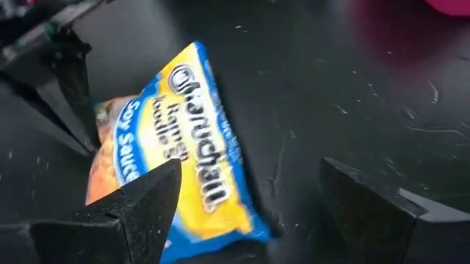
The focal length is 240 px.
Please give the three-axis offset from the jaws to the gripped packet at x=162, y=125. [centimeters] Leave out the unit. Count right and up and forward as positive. -5.5, 0.8, 4.4
